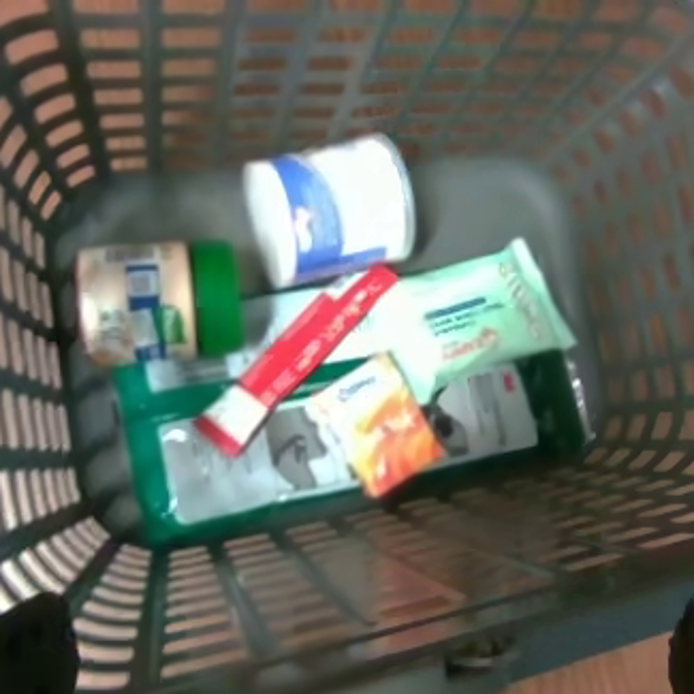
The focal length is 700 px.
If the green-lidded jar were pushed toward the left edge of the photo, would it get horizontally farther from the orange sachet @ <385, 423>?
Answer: yes
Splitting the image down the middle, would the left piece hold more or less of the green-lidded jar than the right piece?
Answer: more
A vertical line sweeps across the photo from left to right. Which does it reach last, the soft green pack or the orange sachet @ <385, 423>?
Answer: the soft green pack
